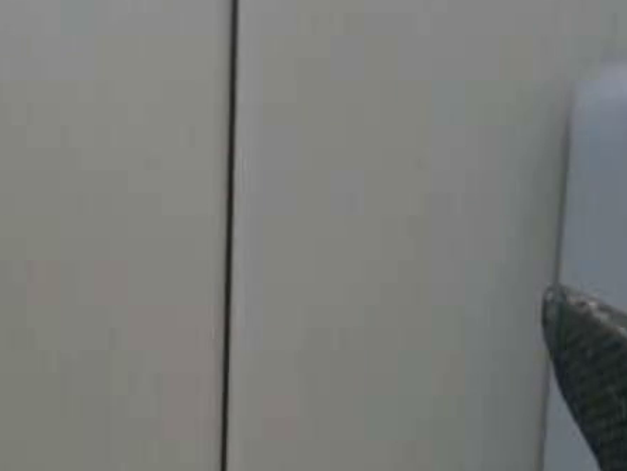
- hey which is further back, the spot at (461, 449) or the spot at (56, 225)
[A] the spot at (56, 225)
[B] the spot at (461, 449)
- B
- How far does the grey wall panels at pixel (214, 234) lie from the point of view of this shot?
[A] 119.2 centimeters
[B] 73.9 centimeters
- B
- What's the distance to the spot at (352, 314) from the camera position?
[A] 48.0 centimeters
[B] 78.0 centimeters
- B
- Find the distance between the spot at (183, 26) and the camera.
[A] 72.1 centimeters
[B] 113.8 centimeters
- A
